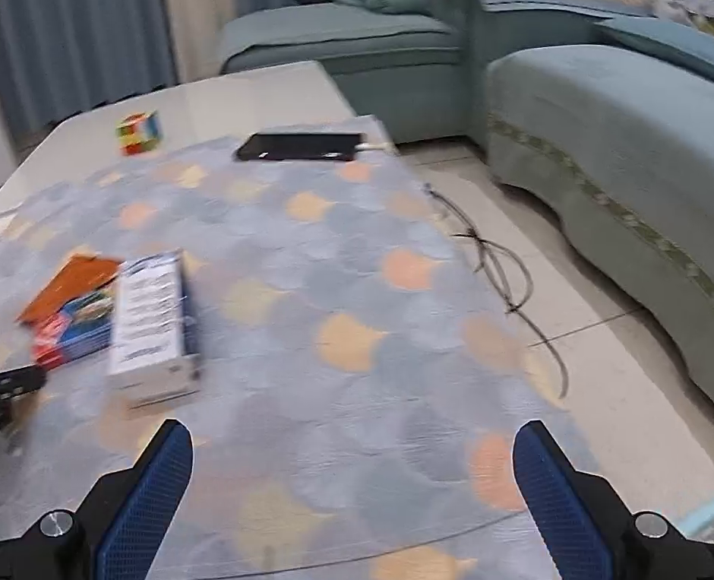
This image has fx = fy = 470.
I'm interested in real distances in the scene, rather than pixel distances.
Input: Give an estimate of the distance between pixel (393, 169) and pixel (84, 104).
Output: 209.7 cm
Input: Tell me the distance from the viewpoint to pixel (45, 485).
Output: 24.5 cm
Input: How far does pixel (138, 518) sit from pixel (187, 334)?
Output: 26.2 cm
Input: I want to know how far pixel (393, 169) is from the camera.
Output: 53.9 cm
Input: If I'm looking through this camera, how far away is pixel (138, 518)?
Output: 7.8 cm
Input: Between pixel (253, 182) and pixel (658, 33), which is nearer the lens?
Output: pixel (253, 182)
